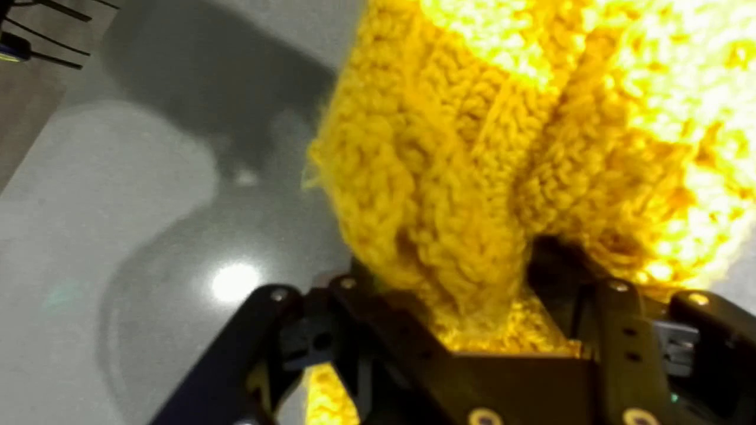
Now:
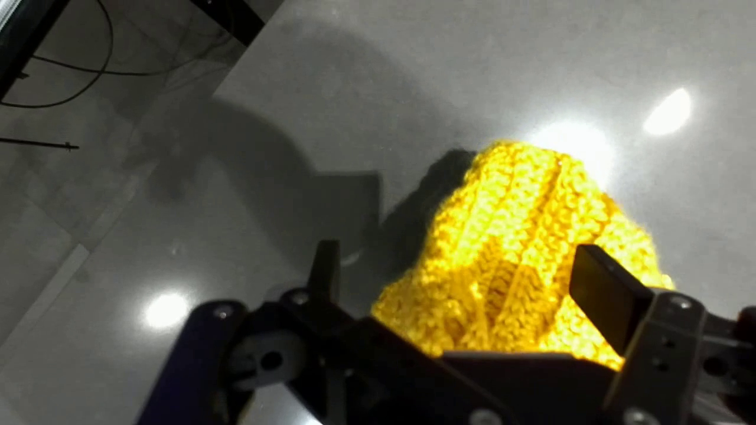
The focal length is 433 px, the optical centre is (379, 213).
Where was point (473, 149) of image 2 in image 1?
out of view
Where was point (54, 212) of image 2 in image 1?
hidden
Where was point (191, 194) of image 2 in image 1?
[151, 41]
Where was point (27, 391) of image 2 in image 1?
out of view
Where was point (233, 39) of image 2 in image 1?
out of view
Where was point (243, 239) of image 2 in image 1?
[205, 94]
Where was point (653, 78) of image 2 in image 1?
out of view
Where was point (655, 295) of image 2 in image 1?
on the gripper
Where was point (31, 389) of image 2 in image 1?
out of view
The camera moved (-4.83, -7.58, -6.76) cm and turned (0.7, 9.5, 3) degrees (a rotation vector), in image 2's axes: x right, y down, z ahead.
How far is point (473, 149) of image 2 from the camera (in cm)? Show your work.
In image 1: out of view, so can't triangulate
Depth by eye ≈ 27.4 cm
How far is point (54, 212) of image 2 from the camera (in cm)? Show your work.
In image 1: hidden, so can't triangulate
Depth by eye ≈ 122.5 cm
